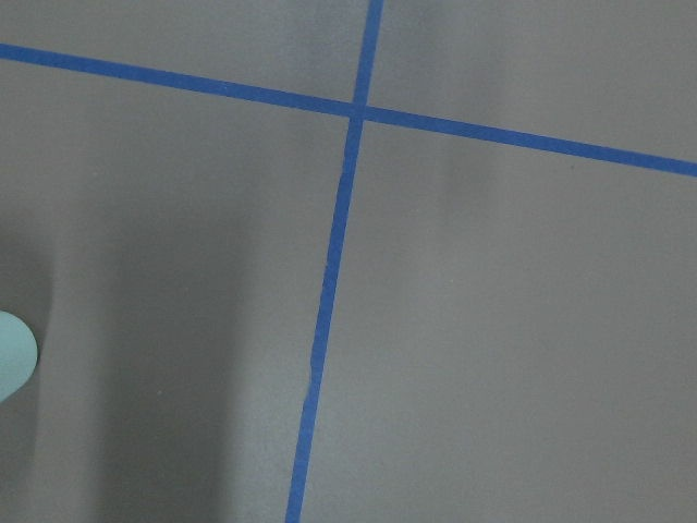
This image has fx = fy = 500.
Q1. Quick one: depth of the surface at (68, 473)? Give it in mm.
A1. About 343mm

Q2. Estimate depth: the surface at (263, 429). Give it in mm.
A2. About 353mm

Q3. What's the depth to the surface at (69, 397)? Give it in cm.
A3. About 34.2cm

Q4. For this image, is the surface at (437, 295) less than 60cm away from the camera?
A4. Yes

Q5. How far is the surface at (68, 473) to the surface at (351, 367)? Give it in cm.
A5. About 20.6cm

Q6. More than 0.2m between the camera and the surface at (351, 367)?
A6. Yes

